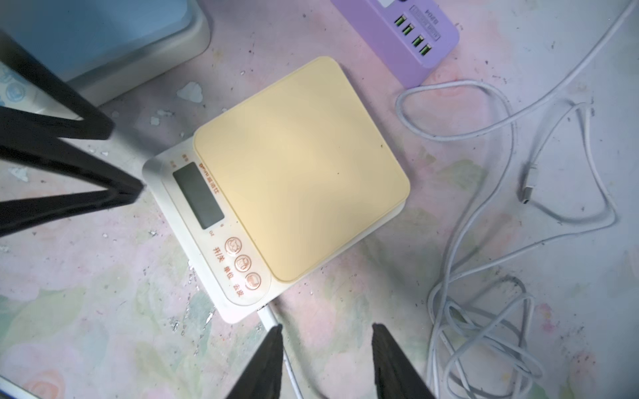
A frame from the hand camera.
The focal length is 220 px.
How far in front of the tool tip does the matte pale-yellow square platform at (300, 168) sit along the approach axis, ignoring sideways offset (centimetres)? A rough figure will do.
10 centimetres

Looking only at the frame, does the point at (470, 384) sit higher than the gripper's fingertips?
no

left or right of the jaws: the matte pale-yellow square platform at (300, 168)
left

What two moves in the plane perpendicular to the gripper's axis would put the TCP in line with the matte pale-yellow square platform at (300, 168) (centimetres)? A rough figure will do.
left by 2 centimetres, then up by 4 centimetres

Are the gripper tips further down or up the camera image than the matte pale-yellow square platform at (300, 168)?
down

